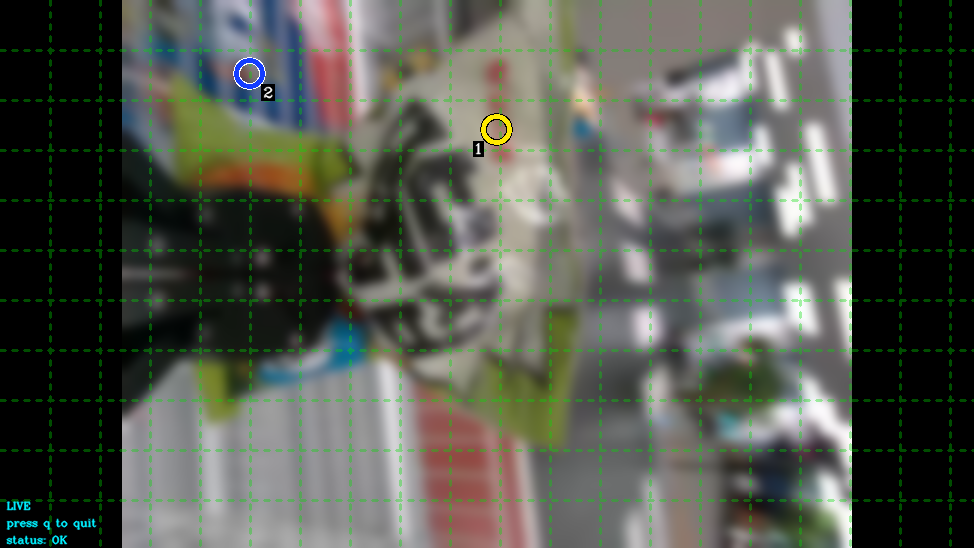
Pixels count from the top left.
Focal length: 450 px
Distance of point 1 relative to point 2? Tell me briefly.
I get 12 inches.
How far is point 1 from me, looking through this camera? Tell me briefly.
Estimated at 6 inches.
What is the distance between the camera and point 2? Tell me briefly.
About 15 inches from the camera.
